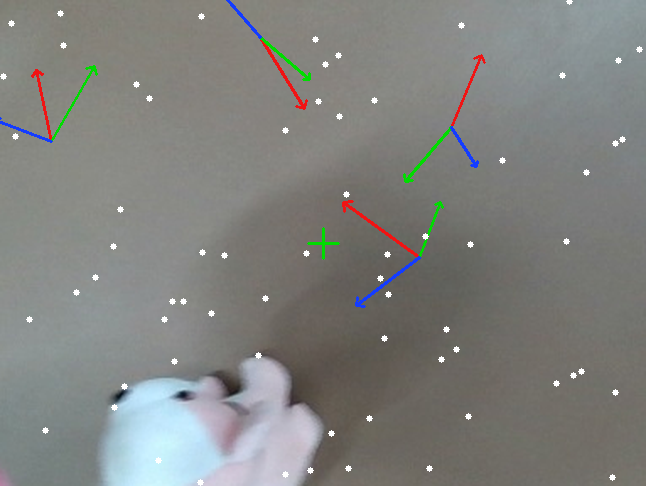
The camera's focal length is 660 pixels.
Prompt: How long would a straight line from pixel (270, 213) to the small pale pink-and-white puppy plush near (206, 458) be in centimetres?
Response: 22.2

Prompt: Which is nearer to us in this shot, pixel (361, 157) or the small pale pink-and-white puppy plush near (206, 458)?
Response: small pale pink-and-white puppy plush near (206, 458)

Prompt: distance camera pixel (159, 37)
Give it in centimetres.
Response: 54.7

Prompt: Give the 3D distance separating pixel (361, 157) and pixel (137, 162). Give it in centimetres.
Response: 19.2

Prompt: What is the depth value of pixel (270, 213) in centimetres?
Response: 54.9

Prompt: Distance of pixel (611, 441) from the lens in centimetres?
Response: 51.3

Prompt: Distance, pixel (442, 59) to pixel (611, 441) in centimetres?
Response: 33.8

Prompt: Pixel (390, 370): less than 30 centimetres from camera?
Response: nope

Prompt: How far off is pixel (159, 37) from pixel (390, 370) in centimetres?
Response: 33.1

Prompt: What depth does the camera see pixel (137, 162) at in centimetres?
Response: 56.9

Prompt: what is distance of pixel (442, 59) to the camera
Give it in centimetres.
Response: 49.8

